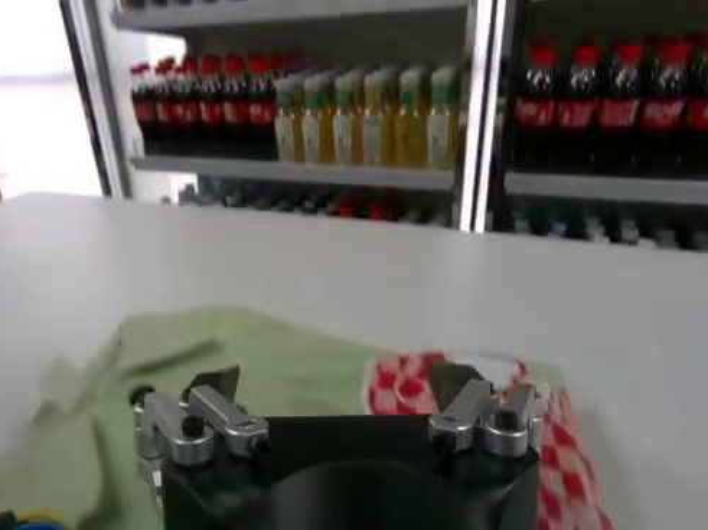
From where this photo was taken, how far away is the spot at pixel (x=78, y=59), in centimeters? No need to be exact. 115 cm.
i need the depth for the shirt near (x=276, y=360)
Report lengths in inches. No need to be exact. 13 in.
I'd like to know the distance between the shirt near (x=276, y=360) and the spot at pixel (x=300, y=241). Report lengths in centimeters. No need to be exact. 21 cm.
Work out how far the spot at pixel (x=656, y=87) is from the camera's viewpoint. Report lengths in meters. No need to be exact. 0.90 m.
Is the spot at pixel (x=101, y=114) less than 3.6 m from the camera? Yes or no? Yes.
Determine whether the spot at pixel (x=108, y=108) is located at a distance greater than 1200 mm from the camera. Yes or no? Yes.
